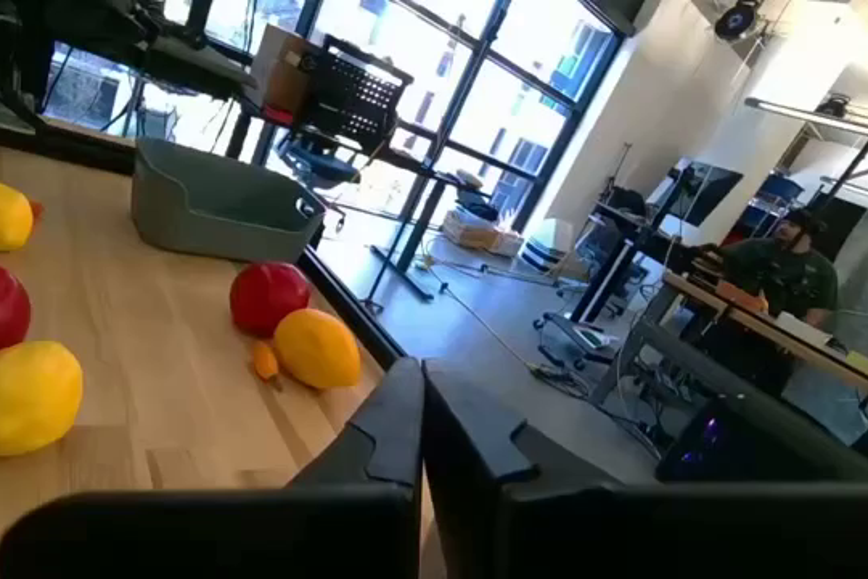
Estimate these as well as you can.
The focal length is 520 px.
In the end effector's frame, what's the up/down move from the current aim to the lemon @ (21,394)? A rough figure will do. Down 7 cm.
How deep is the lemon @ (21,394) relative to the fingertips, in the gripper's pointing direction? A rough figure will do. 11 cm.
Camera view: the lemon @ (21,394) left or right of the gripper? Left.
